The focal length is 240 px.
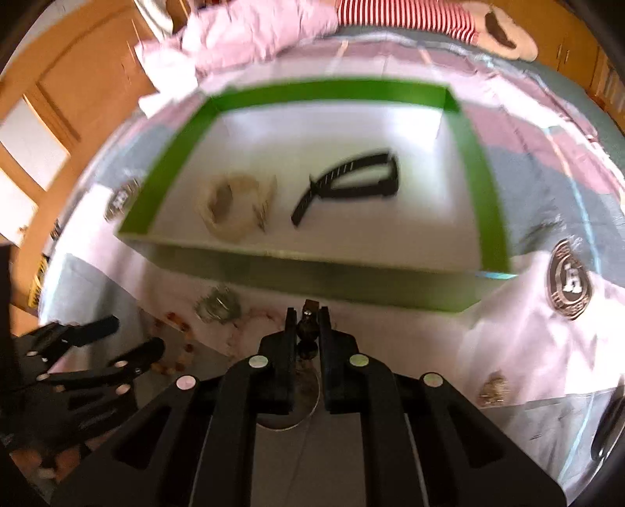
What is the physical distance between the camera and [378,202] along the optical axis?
7.75 inches

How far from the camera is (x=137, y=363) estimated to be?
11.6cm

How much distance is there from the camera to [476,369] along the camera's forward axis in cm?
12.4

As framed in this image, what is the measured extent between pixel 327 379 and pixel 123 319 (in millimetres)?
235

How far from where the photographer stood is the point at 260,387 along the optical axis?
70 millimetres

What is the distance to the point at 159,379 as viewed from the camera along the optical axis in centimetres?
16.0

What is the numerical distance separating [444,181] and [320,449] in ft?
0.80

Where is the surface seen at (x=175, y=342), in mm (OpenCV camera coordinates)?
(-114, 76, 174)

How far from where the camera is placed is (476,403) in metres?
0.11

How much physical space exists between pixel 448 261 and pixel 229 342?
178 mm

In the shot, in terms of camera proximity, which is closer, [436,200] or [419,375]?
[419,375]

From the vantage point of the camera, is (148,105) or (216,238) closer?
(216,238)

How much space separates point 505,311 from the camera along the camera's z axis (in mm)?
134

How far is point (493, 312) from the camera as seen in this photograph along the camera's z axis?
0.449ft

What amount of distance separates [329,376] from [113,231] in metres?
0.35

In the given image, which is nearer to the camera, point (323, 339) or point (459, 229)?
point (323, 339)

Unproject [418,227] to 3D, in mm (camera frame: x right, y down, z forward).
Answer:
(89, -22, 180)
